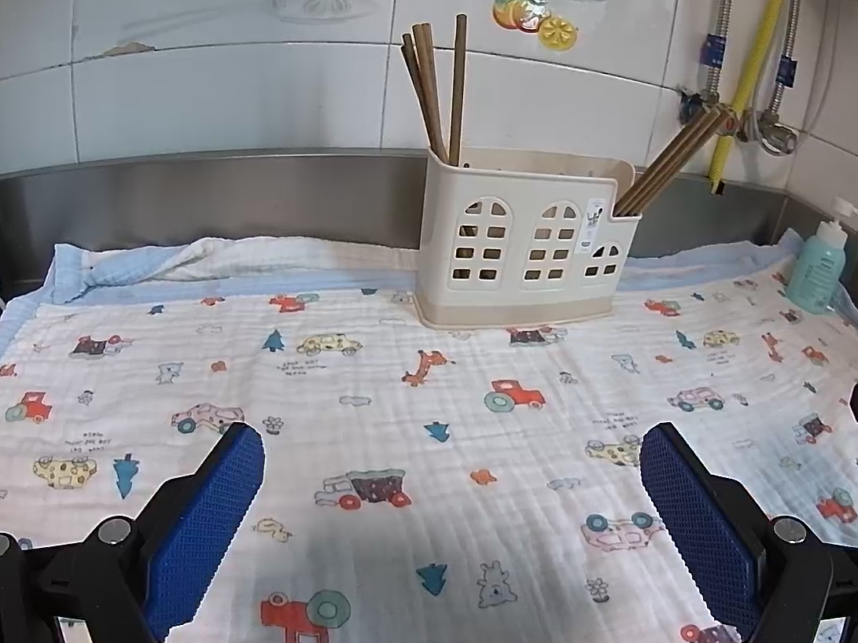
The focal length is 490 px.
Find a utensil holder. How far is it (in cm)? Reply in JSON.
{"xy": [522, 240], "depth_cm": 38.5}
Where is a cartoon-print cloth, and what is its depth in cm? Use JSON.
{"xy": [452, 594], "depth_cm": 21.1}
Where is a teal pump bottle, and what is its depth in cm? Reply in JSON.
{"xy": [823, 257], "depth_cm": 50.6}
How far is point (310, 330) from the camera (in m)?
0.384
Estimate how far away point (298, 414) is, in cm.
30.5
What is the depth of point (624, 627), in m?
0.195
